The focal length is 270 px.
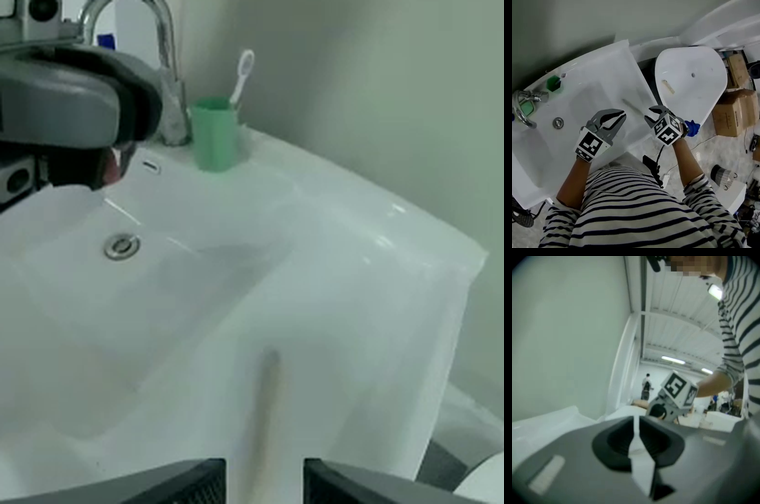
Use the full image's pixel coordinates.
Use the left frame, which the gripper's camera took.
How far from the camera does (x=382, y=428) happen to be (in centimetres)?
17.6

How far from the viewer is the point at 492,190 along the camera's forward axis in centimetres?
35.2

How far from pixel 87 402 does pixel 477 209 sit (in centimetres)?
63.9

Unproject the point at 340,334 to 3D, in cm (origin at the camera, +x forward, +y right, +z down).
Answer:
(25.2, 8.7, 7.9)

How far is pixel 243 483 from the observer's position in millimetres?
151

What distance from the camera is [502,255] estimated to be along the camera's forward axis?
0.37m

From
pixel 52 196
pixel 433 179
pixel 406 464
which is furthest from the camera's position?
pixel 52 196

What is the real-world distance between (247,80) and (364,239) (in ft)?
1.39

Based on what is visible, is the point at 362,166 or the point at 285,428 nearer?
the point at 285,428

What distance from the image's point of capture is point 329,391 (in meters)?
0.21

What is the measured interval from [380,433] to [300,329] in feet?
0.39

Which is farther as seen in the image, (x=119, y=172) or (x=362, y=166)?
(x=362, y=166)

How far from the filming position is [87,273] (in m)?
0.44

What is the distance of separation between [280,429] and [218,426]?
0.05 metres

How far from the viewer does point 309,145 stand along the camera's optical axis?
0.54 meters

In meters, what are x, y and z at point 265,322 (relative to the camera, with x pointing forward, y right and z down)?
(0.255, 0.013, 0.066)

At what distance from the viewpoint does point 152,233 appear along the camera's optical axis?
51.8 cm
